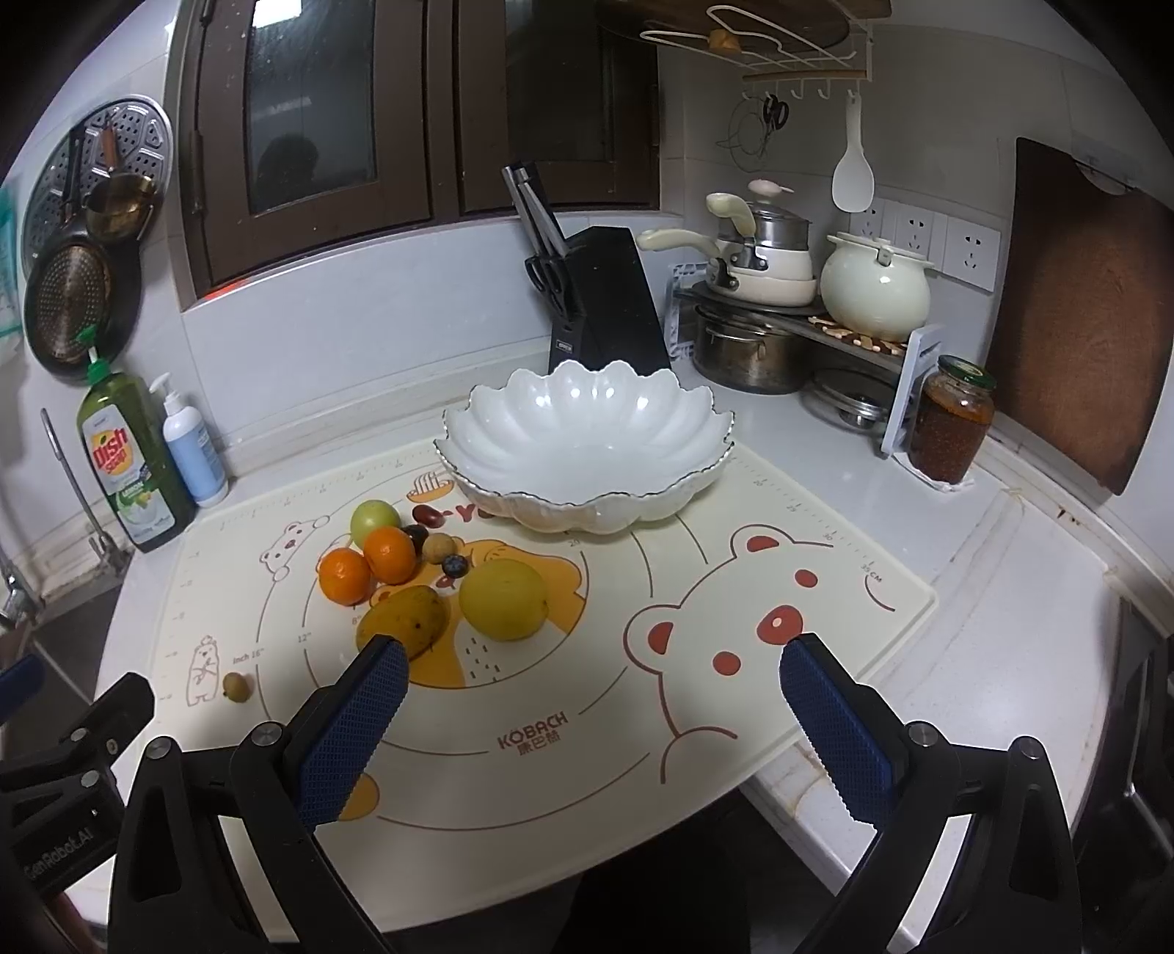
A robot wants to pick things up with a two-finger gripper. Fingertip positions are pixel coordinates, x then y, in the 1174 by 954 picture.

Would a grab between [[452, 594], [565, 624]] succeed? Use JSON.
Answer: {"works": true}

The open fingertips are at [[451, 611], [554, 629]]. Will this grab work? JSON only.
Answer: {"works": true}

